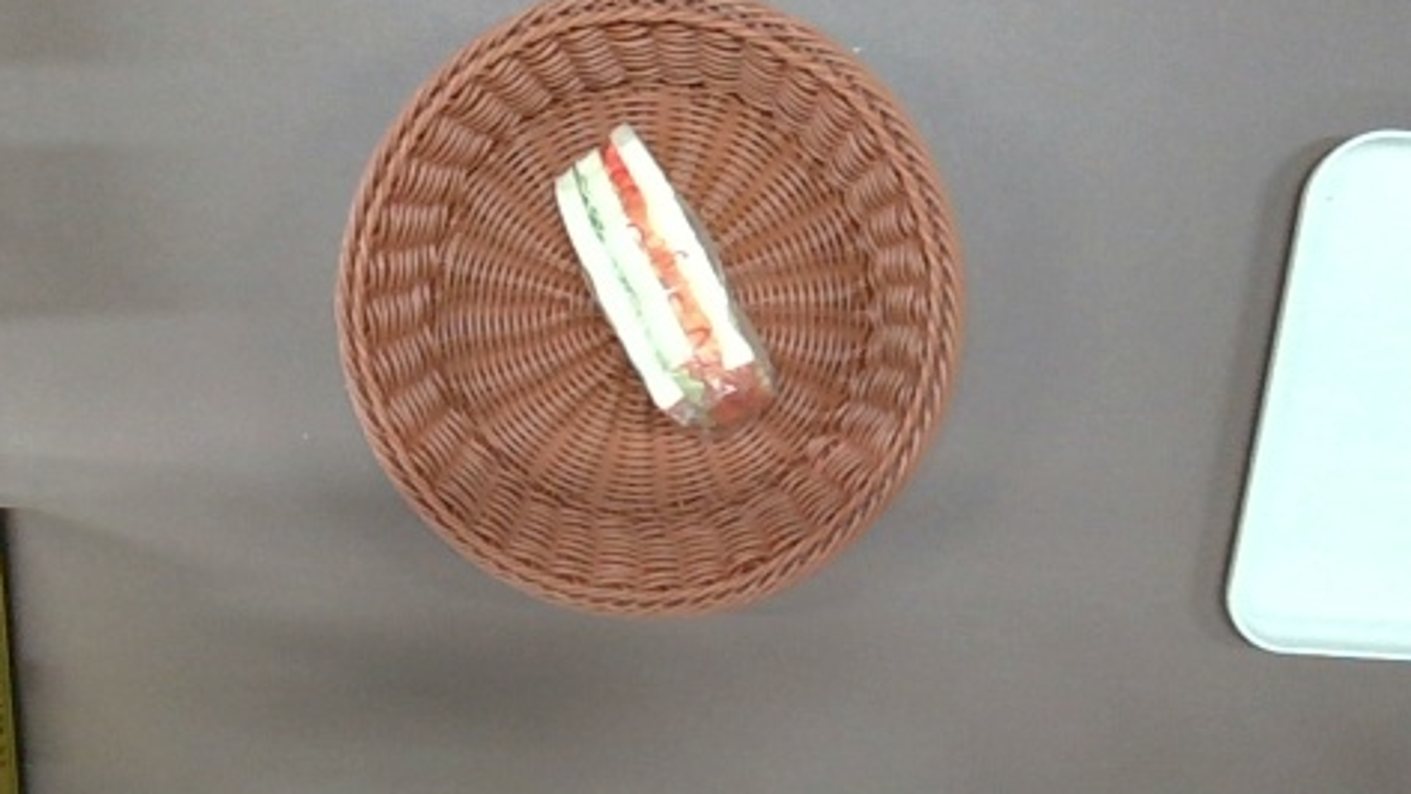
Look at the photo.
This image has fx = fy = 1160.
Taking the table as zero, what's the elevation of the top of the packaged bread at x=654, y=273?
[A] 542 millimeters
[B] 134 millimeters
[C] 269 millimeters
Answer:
B
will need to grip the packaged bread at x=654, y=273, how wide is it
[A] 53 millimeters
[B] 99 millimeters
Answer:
A
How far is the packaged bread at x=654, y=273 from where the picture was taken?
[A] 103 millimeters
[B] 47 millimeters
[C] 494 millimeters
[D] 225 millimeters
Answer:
C
